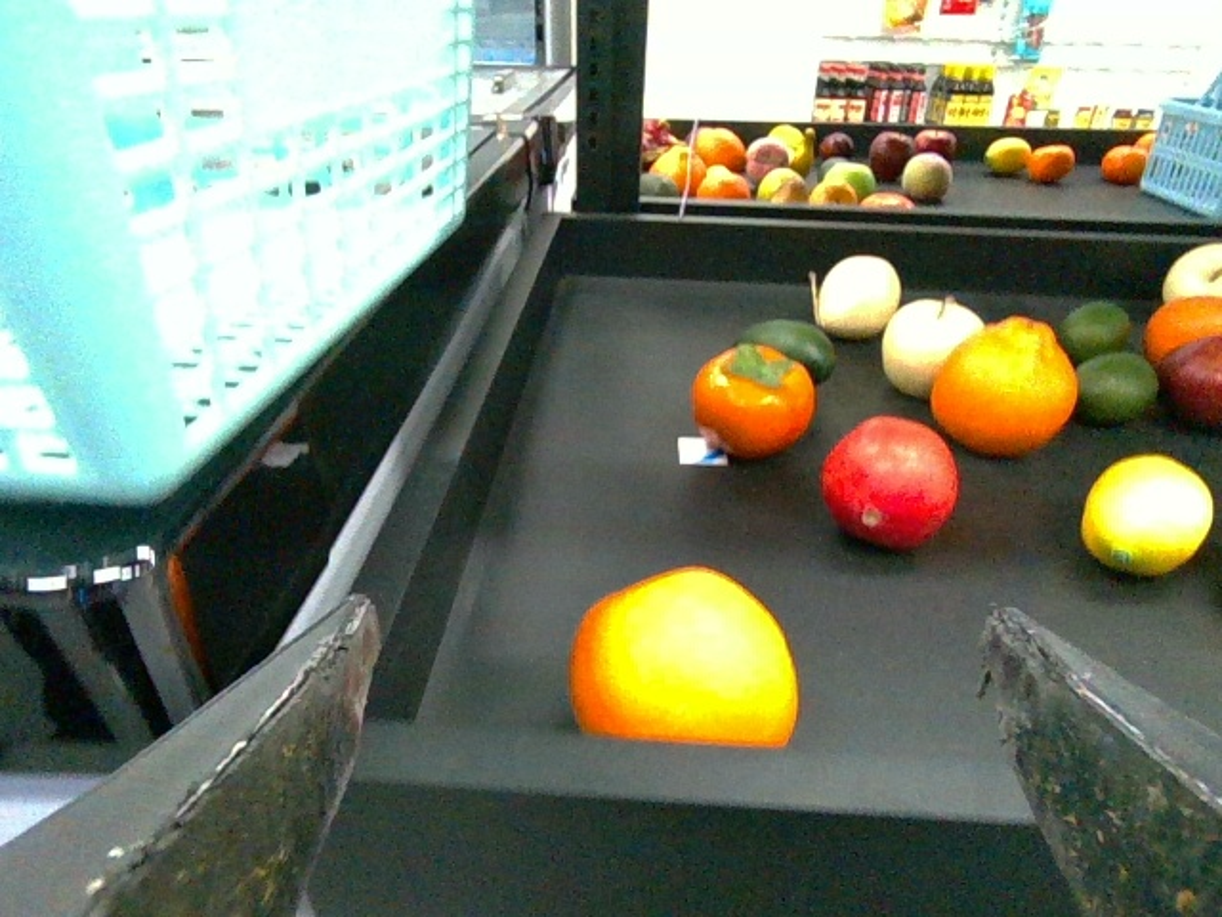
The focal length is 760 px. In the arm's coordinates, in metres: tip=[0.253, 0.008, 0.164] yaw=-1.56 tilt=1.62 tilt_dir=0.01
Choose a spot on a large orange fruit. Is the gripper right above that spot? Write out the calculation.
Large orange fruit: at (686, 660)
Where the gripper would land: below the image
Gap right in the image ~ 0.027 m
Gap up in the image ~ 0.155 m
Image right, in the arm's axes = (cos(yaw), sin(yaw)) = (cos(-1.56), sin(-1.56)) = (0.011, -1.000)
Image up, in the arm's axes = (-sin(yaw), cos(yaw)) = (1.000, 0.011)
Move = gap right * image right + gap up * image up = 0.027 * (0.011, -1.000) + 0.155 * (1.000, 0.011) = (0.155, -0.025) m
Goal = tip + move = (0.253, 0.008) + (0.155, -0.025) = (0.408, -0.017) m
Length of the move = sqrt(0.155**2 + (-0.025)**2) = 0.157 m
Lined up (within 0.02 m)? 0.157 >= 0.02, so no
